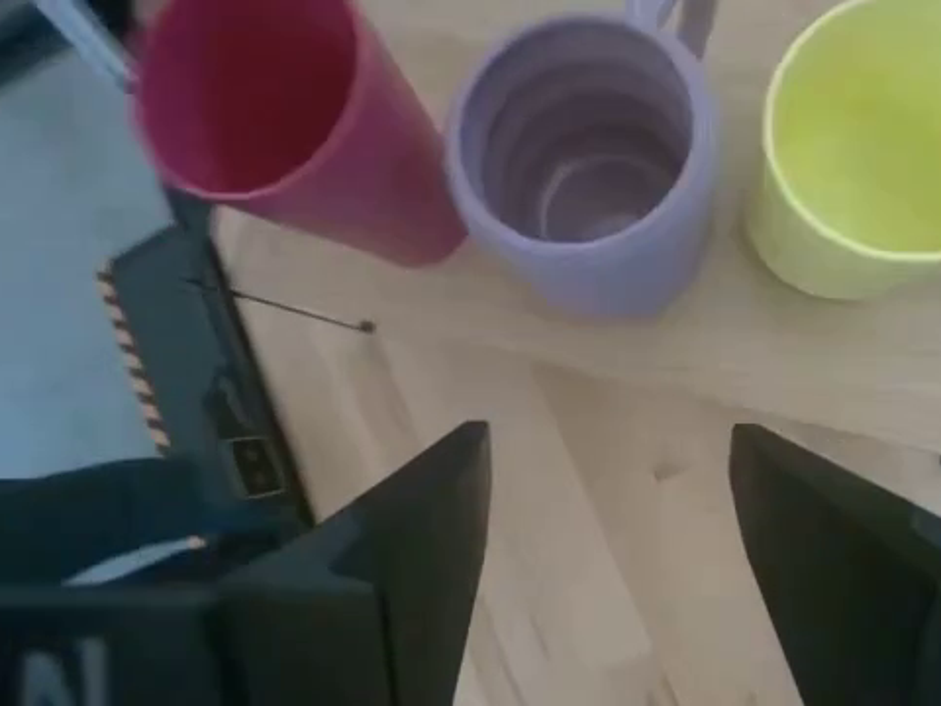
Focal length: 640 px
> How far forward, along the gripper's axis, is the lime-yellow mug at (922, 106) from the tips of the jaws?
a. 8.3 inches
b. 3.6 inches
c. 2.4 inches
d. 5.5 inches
d.
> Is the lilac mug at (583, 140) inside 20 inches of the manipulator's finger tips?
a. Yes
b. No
a.
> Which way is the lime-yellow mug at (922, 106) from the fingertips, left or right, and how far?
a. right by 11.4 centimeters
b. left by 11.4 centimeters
a.
